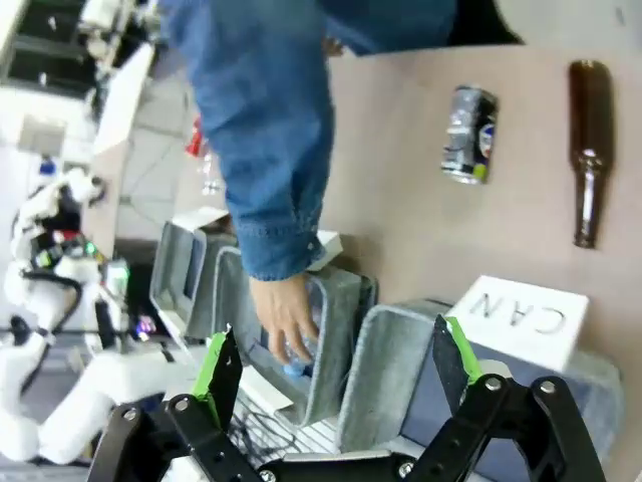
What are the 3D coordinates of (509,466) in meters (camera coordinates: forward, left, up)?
(0.308, -0.210, -0.232)

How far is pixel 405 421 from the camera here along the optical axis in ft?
1.34

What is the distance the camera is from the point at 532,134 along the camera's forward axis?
1.196 ft

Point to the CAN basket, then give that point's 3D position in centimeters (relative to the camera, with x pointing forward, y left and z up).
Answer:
(402,372), at (39.1, -9.9, -13.6)

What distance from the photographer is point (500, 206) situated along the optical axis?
15.69 inches

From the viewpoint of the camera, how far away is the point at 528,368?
0.30 meters

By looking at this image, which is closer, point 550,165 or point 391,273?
point 550,165

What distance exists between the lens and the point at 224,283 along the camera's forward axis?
637mm

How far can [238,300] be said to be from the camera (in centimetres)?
65.0

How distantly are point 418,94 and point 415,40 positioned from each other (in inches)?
3.55

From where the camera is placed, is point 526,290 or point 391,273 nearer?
point 526,290

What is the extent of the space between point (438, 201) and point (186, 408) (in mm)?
440

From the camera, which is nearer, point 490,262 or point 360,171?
point 490,262

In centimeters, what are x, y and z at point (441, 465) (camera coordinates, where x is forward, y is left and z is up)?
(6.6, -2.7, -4.6)

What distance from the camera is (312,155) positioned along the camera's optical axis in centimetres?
34.6

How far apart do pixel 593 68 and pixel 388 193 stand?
34.2cm

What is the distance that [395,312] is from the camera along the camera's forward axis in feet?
1.21

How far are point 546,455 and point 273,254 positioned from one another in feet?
1.09
